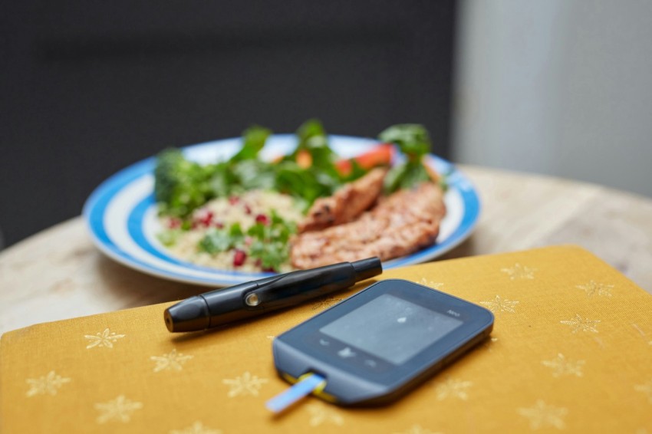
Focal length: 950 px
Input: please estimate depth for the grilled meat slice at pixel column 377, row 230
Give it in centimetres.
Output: About 57 cm
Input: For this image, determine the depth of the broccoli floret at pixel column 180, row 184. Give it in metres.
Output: About 0.64 m
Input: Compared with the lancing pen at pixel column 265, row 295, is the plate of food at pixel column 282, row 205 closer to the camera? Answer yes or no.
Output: No
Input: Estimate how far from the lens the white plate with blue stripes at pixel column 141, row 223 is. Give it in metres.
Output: About 0.62 m
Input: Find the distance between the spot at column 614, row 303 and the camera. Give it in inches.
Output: About 17 in
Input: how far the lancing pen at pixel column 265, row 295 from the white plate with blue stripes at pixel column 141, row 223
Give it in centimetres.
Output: About 22 cm
